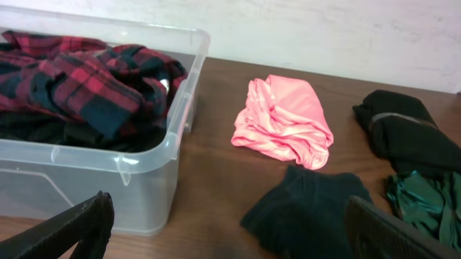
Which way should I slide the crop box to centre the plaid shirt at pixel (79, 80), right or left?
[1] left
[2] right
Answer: [1]
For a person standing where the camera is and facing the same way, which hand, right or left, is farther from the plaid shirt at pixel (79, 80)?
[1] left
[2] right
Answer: [2]
